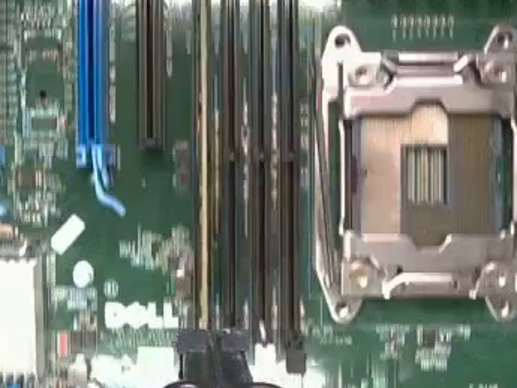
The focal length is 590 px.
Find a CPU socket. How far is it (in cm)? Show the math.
Location: (426, 179)
Edge pixels: (425, 53), (425, 297)
Size in the image = 297 - 53 = 244 px
Real size: about 8.4 cm
Depth = focal length * real size / size in the image = 590 * 8.4 / 244 = 20.3 cm
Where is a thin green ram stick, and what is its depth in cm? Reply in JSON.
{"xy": [201, 102], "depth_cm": 20.9}
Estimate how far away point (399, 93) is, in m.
0.202
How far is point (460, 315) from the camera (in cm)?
20.6
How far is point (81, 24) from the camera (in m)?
0.206
